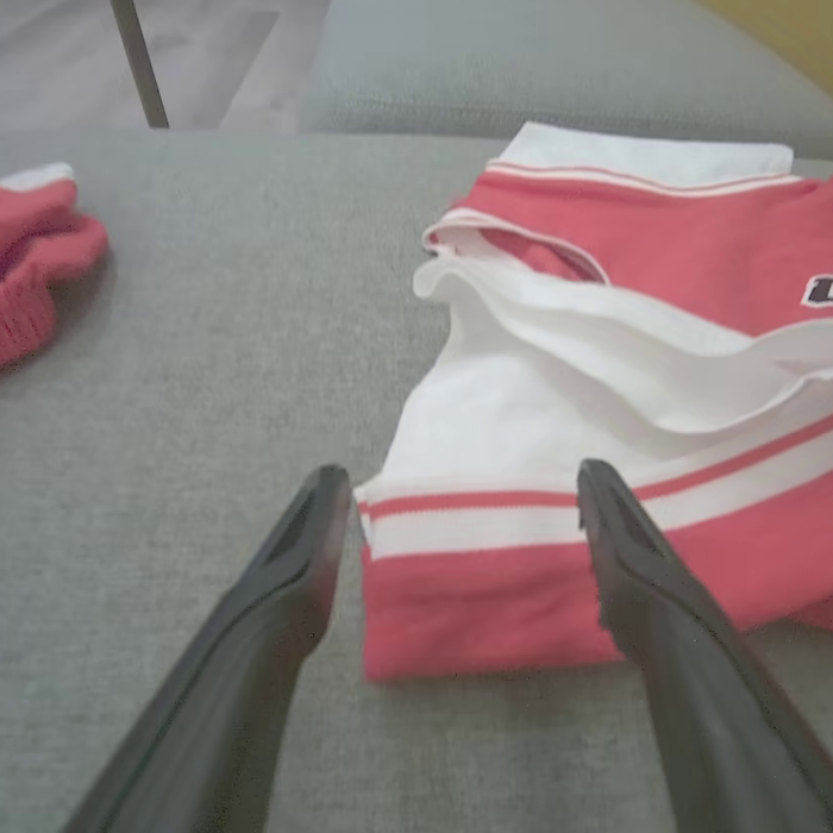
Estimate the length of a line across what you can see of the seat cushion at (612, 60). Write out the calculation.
Real span: about 52.5 cm
Endpoints: (322, 44), (796, 71)
Span in pixels = sqrt((796 - 322)^2 + (71 - 44)^2) = 475 px
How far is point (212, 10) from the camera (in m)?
1.917
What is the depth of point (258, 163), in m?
0.293
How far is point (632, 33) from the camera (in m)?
0.592
